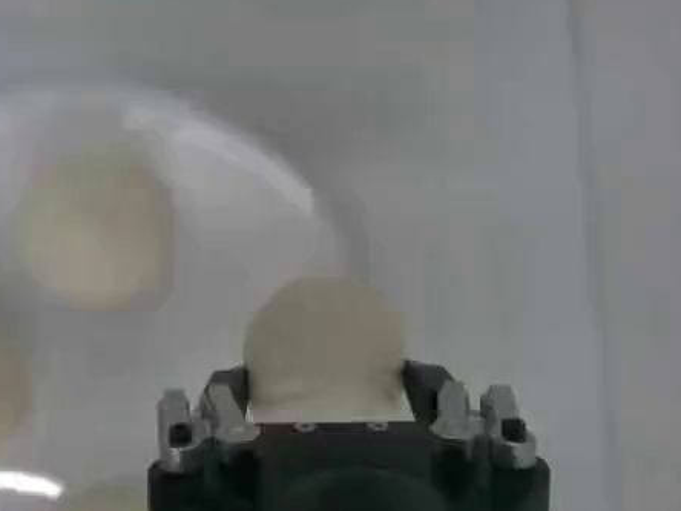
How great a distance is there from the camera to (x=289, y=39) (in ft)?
1.117

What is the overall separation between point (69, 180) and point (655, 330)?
439 mm

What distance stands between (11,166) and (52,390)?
0.124 metres

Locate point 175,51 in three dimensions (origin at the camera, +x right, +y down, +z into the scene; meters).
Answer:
(-0.105, -0.129, 0.310)

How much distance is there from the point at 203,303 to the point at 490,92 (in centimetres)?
27.2

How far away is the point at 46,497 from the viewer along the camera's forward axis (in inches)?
10.14

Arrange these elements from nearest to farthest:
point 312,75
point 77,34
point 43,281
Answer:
point 43,281
point 77,34
point 312,75

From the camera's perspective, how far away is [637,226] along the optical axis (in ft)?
1.378

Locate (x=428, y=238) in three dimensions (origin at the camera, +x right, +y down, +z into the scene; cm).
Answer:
(6.2, -1.2, 36.5)

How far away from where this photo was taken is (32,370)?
261 millimetres

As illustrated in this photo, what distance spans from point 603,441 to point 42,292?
0.419 meters

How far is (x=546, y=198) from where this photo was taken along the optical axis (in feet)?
1.339

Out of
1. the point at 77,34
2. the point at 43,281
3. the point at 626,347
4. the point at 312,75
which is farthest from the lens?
the point at 626,347

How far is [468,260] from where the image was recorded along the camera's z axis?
376 mm

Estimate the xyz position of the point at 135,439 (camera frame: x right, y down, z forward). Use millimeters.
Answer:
(-118, 105, 277)

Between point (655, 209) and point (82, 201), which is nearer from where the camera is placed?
point (82, 201)

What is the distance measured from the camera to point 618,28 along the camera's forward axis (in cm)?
43.2

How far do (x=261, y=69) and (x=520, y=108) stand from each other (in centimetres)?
21.1

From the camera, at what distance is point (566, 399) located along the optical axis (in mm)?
397

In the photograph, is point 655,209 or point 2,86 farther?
point 655,209

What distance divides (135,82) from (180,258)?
4.45 inches

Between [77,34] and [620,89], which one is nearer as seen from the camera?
[77,34]

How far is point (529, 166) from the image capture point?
405mm
